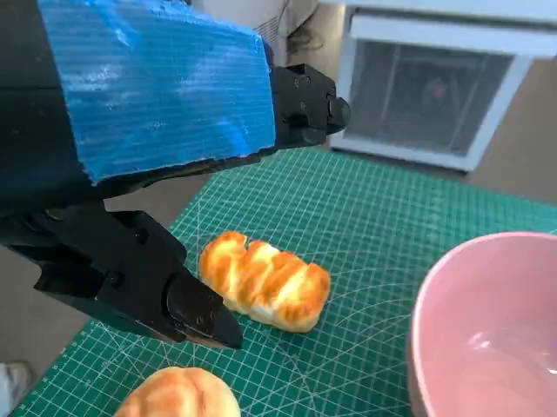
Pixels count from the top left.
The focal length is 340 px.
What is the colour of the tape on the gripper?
Bright blue
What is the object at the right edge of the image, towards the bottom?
It is a bowl.
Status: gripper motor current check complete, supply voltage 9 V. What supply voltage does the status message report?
9 V
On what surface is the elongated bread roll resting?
The elongated bread roll is resting on a gridded cutting mat.
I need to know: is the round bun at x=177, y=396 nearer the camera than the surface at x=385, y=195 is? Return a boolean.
True
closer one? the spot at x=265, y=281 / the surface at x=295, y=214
I'd say the spot at x=265, y=281.
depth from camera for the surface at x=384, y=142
56.6 in from the camera.
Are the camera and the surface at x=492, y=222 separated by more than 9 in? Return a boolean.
True
